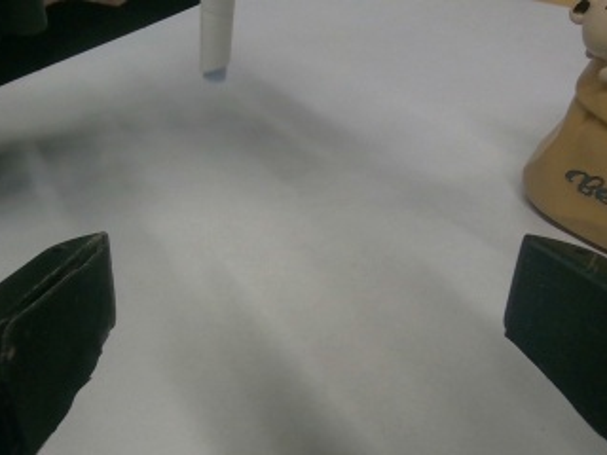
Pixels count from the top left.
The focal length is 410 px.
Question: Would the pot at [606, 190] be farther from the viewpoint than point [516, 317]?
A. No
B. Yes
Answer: B

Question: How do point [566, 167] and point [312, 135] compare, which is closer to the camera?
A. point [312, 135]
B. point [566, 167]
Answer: B

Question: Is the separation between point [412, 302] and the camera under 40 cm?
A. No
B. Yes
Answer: B

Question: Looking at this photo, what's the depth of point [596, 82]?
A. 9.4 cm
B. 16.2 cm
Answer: B

